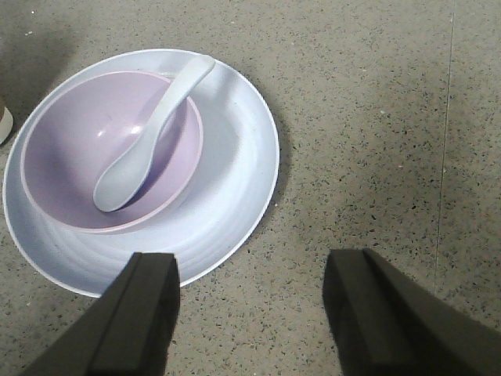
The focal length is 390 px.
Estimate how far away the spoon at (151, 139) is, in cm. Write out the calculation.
Physical span: about 15.0 cm
Edge pixels: (99, 209), (213, 59)
Apparent span = sqrt((213 - 99)^2 + (209 - 59)^2) = 188 px
Distance = focal length * physical span / apparent span = 390 * 15.0 / 188 = 31.1 cm
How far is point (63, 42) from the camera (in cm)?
42.3
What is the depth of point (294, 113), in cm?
36.2
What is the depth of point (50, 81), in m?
0.400
